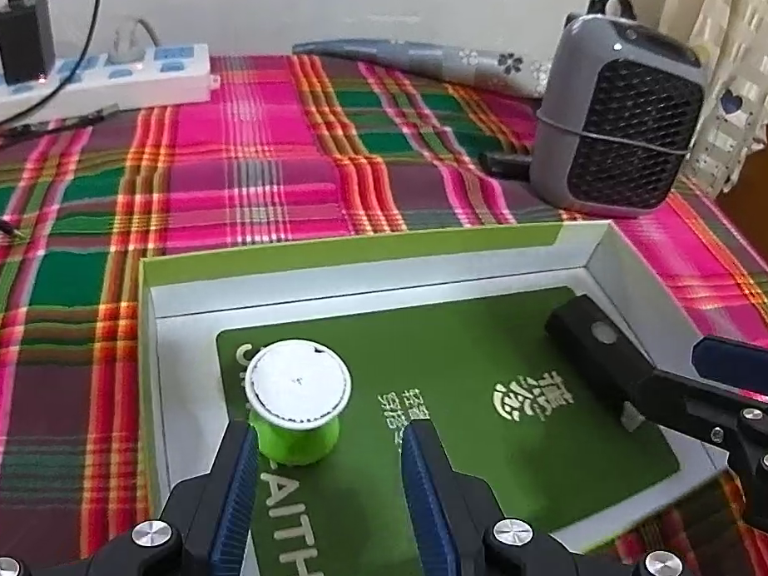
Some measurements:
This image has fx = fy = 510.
width of the green-and-white spool in scene:
31 mm
the green-and-white spool end-to-end length:
43 mm
camera-to-green-and-white spool distance:
161 mm
